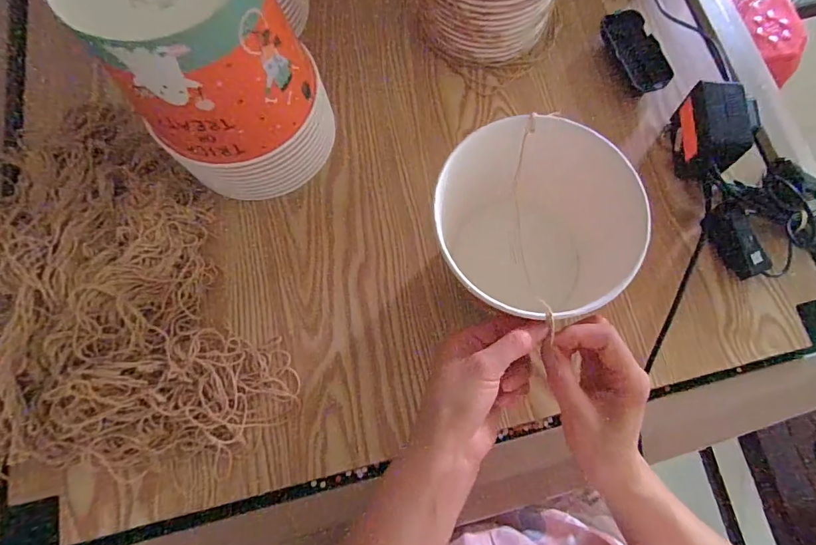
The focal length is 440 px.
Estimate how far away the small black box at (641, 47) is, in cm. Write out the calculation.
Endpoints: (615, 11), (655, 91)
Actual size ≈ 10.7 cm
Apparent size = √((655 - 615)² + (91 - 11)²) = 89 px
Depth = focal length × actual size / apparent size = 440 × 10.7 / 89 = 52.9 cm
